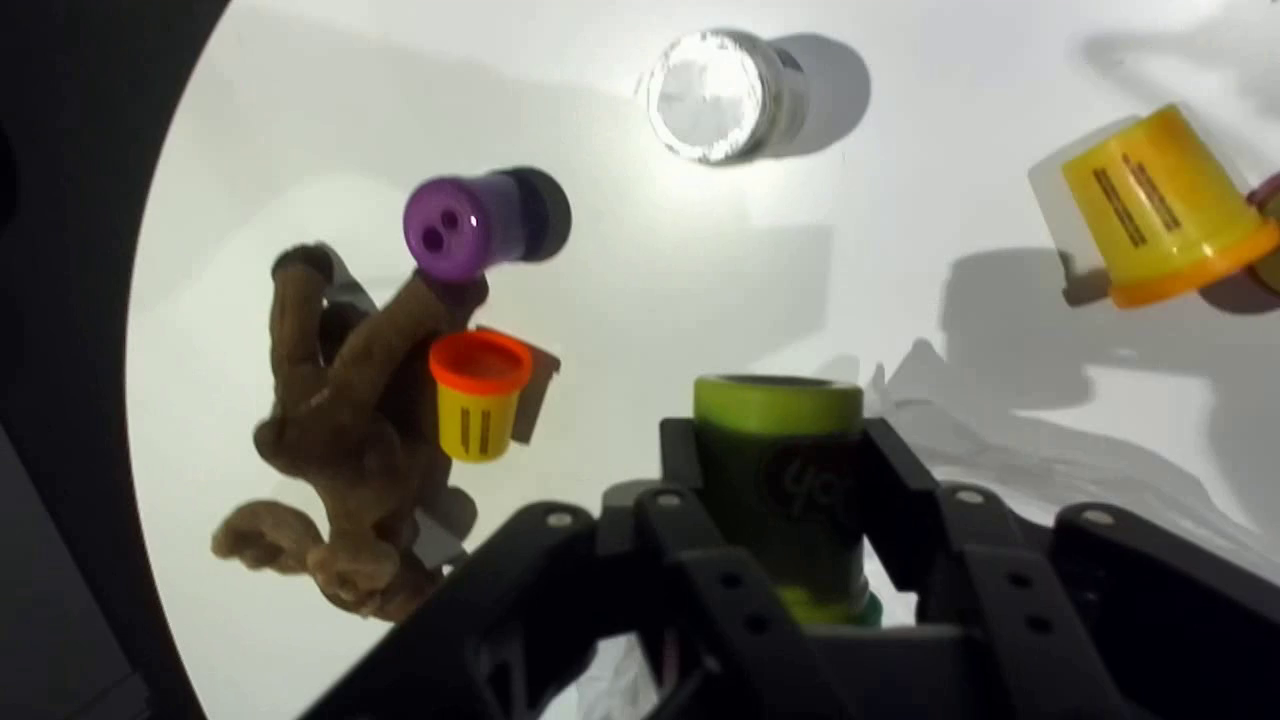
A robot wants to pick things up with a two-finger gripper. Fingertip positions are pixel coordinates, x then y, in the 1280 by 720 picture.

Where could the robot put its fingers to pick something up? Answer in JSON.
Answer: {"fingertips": [[460, 148], [499, 290]]}

